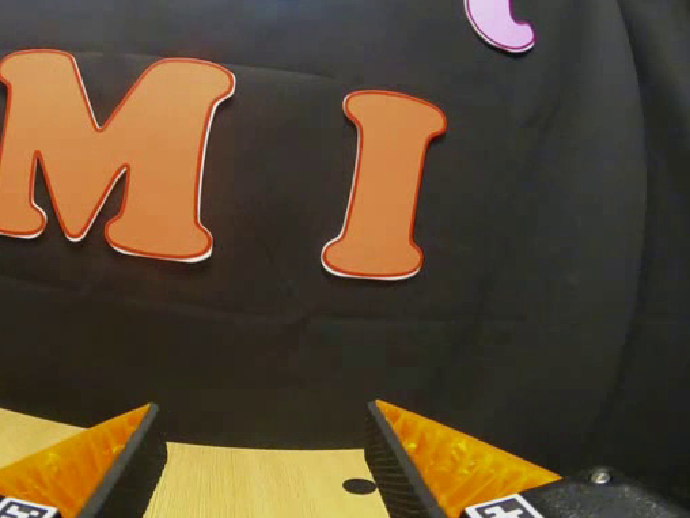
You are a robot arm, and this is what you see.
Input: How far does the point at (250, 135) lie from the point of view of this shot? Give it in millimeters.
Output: The distance from the camera to the point at (250, 135) comes out to 567 mm.
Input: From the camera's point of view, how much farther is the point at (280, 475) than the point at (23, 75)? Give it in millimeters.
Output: Measured from the camera, the point at (280, 475) sits behind the point at (23, 75) by 171 mm.
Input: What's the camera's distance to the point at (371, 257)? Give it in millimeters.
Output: The point at (371, 257) sits 642 mm from the camera.
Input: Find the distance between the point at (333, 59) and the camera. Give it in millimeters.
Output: The point at (333, 59) is at a depth of 589 mm.
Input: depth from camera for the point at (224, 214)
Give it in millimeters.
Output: The camera sees the point at (224, 214) at a depth of 572 mm.
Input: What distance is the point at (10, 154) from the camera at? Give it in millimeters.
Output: From where the picture was taken, the point at (10, 154) is about 475 mm away.
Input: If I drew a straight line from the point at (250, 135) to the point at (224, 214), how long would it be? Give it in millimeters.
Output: In the real scene, the point at (250, 135) and the point at (224, 214) are separated by 130 mm, point to point.
